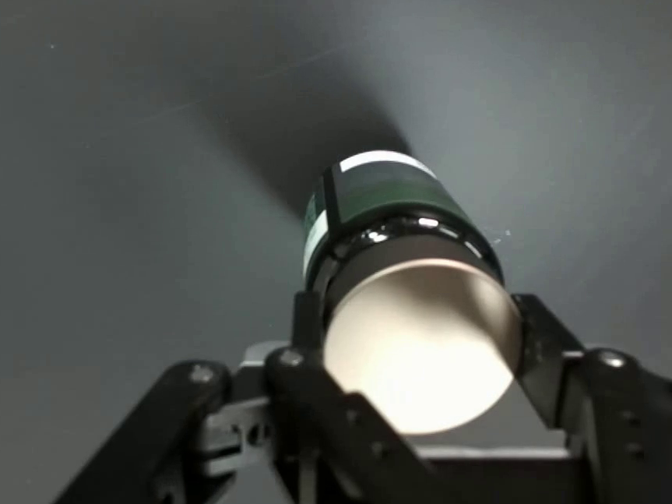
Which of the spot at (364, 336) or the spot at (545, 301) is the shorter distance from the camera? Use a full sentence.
Of the spot at (364, 336) and the spot at (545, 301), the shallower in depth is the spot at (364, 336).

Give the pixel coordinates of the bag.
The camera can't see the bag from here.

